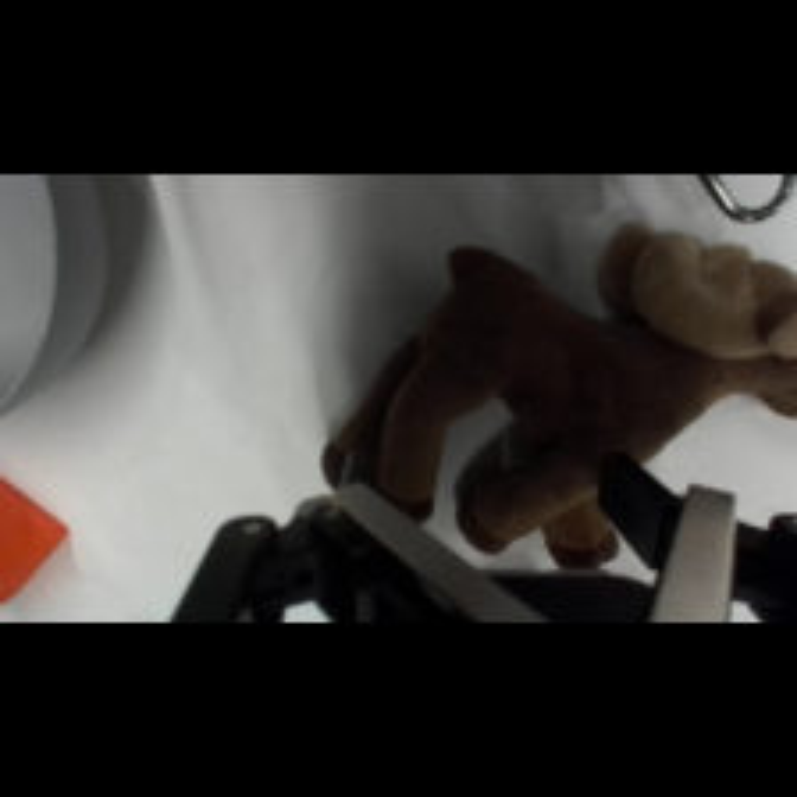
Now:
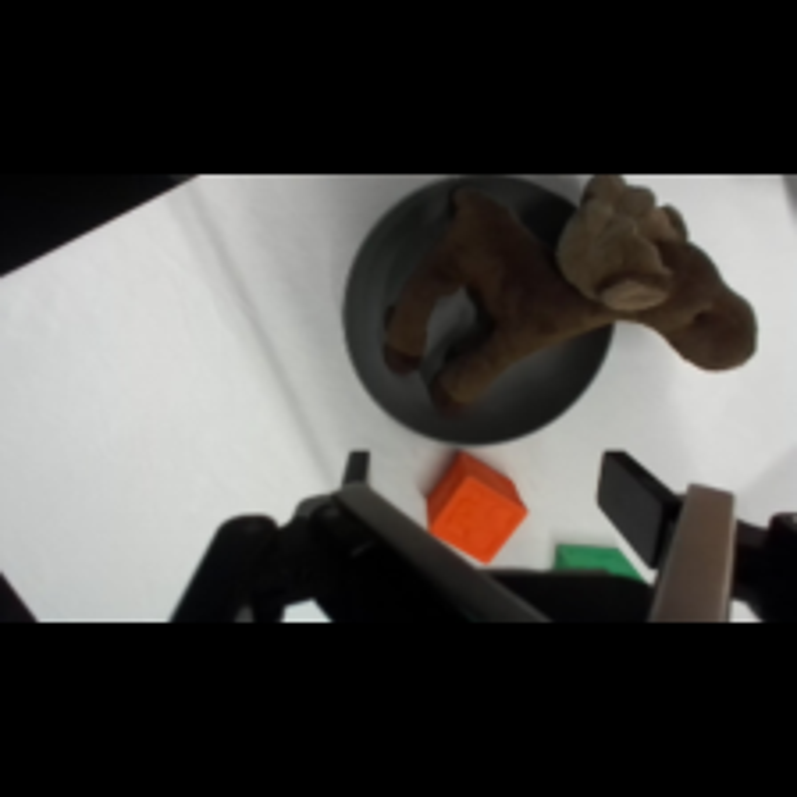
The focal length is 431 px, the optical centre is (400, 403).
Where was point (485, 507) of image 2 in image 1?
out of view
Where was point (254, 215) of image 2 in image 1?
out of view
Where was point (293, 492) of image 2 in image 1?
out of view
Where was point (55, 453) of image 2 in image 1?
out of view
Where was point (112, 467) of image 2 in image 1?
out of view
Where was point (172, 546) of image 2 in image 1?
out of view
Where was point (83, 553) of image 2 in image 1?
out of view
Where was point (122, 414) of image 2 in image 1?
out of view
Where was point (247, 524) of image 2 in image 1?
on the gripper
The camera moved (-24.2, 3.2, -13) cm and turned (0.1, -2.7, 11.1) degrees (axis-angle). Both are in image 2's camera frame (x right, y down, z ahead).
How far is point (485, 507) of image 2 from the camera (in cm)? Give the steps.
Match in image 1: out of view, so can't triangulate
Depth by eye ≈ 31.9 cm
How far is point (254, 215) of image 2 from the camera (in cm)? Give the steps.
Match in image 1: out of view, so can't triangulate
Depth by eye ≈ 32.0 cm
